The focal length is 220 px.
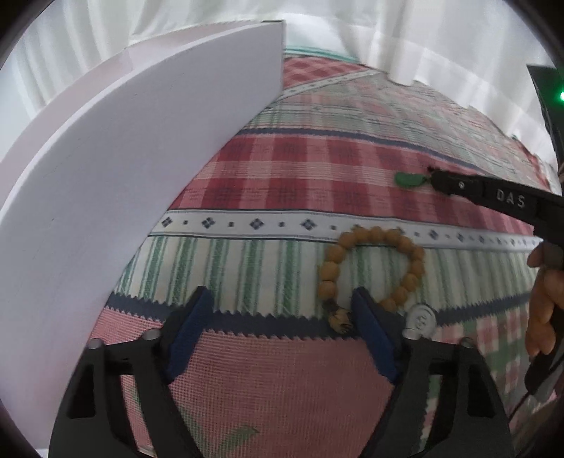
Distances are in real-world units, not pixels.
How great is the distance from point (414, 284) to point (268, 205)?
0.108 metres

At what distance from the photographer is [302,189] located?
15.2 cm

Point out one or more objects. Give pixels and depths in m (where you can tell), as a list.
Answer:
- bead bracelet (370, 267)
- white box (123, 158): 0.091 m
- silver charm (421, 319): 0.107 m
- checked cloth (282, 169): 0.162 m
- green pendant (409, 179): 0.153 m

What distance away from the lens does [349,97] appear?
0.229 m

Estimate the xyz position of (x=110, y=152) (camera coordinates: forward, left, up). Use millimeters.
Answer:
(81, 87, 42)

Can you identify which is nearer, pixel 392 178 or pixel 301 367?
pixel 301 367

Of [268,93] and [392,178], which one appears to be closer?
[392,178]

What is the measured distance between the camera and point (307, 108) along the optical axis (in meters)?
0.210

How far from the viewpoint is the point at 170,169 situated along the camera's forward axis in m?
0.132

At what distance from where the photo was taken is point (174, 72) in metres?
0.090

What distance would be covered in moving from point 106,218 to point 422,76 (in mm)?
544

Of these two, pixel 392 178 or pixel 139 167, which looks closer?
pixel 139 167

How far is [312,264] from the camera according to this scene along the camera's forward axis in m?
0.125

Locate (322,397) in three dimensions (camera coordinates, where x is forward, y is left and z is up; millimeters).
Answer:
(89, -22, -86)

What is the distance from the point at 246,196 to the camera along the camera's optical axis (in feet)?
0.492

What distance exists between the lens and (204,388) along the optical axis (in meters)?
0.090

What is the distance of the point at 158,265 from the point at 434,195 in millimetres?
223

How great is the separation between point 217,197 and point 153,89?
0.088 metres
